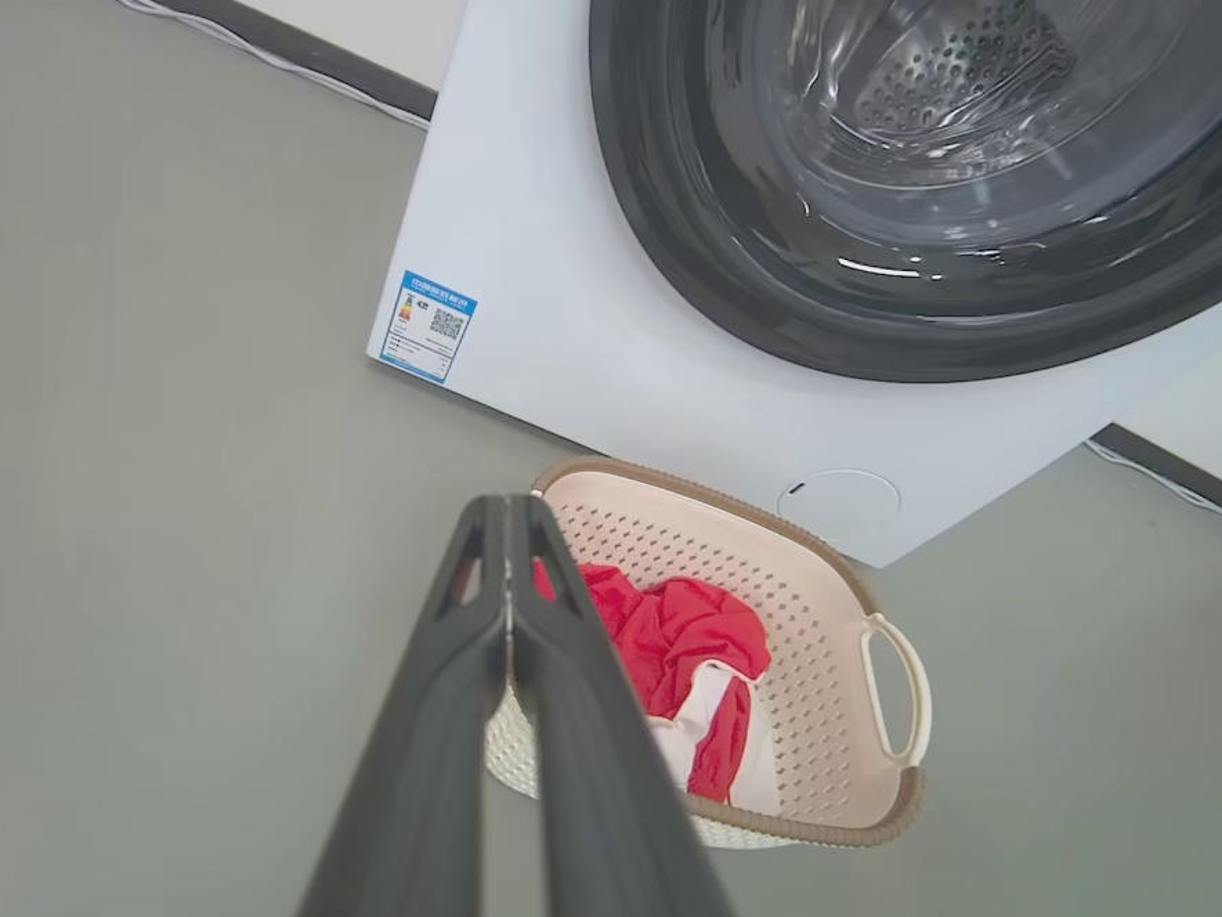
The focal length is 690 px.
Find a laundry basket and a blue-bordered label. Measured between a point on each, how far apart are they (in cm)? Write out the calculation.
Laundry basket: at (650, 526), depth: about 60.6 cm
Blue-bordered label: at (429, 318), depth: about 70.6 cm
Offset in the image plane: about 29.3 cm
Depth offset = 70.6 - 60.6 = 10.0 cm
Straight-line distance = sqrt(offset in the image plane^2 + depth offset^2) = sqrt(29.3^2 + 10.0^2) = 31.0 cm
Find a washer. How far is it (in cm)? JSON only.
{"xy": [871, 190], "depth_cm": 53.1}
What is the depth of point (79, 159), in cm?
74.7
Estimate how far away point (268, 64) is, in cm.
102.9
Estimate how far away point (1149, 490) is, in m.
1.325
